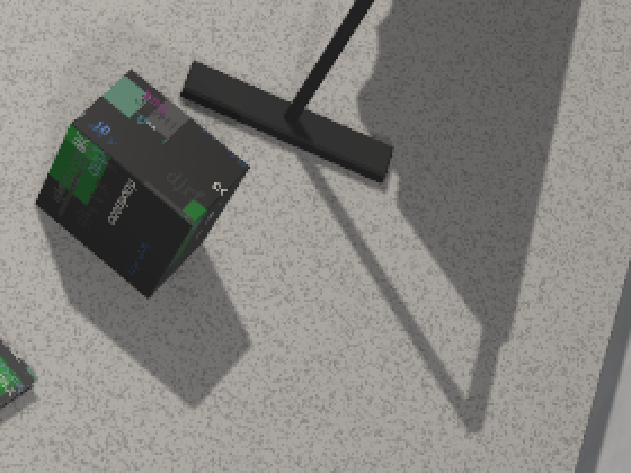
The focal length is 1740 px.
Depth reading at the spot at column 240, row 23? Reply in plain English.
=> Measured from the camera, the spot at column 240, row 23 is 131.3cm away.
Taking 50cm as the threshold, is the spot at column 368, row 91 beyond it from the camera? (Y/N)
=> Y
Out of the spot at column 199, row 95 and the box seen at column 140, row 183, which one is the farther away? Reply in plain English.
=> Ranking the spot at column 199, row 95 and the box seen at column 140, row 183 by depth, the farther comes out as the spot at column 199, row 95.
